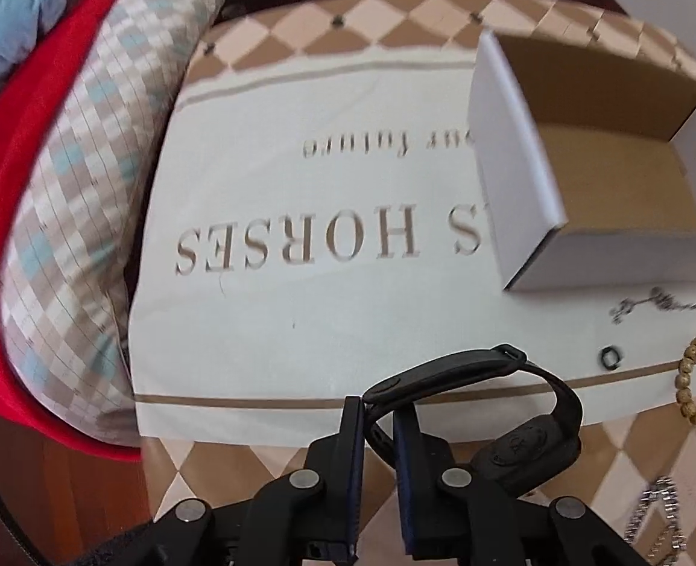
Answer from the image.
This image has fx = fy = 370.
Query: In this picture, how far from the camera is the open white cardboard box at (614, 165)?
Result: Approximately 7.5 inches.
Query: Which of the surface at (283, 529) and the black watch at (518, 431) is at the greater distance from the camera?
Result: The black watch at (518, 431).
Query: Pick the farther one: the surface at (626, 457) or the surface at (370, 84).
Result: The surface at (370, 84).
